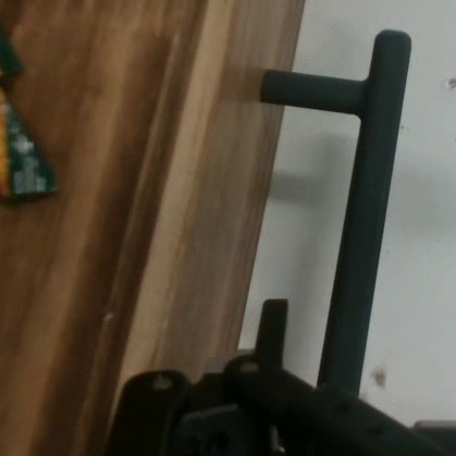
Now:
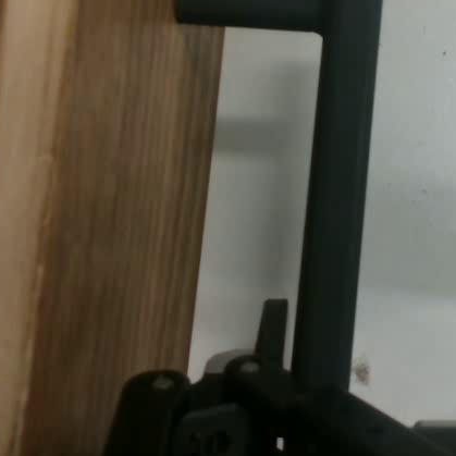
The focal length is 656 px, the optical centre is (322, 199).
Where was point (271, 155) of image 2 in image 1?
[315, 204]
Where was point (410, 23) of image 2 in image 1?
[431, 114]
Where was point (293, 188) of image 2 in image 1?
[330, 232]
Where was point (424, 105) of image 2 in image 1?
[438, 176]
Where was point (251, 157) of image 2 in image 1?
[300, 205]
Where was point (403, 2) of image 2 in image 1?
[426, 98]
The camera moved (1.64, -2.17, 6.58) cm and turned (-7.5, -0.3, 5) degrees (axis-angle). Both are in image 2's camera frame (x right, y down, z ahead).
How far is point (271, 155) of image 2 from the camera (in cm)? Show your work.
Same point in image 1: (315, 204)
Lens distortion: small
With the camera's turn undone = (315, 204) rotated by (7.5, 0.3, -5) degrees = (315, 118)
Disparity in x = 315 - 271 = 44 px
Pixels from centre = 315 - 322 = -7 px
Depth = (focal length × move right - pixels from centre × move ahead) / disparity = (656 × 1.64 - (-7) × 6.58) / 44 = (1075.84 - (-46.06)) / 44 = 1121.9 / 44 = 25.5 cm
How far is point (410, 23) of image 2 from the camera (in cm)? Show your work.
Same point in image 1: (431, 114)
Lens distortion: small
With the camera's turn undone = (431, 114) rotated by (7.5, 0.3, -5) degrees = (426, 15)
Disparity in x = 426 - 410 = 16 px
Pixels from centre = 426 - 322 = 104 px
Depth = (focal length × move right - pixels from centre × move ahead) / disparity = (656 × 1.64 - 104 × 6.58) / 16 = (1075.84 - 684.32) / 16 = 391.52 / 16 = 24.5 cm
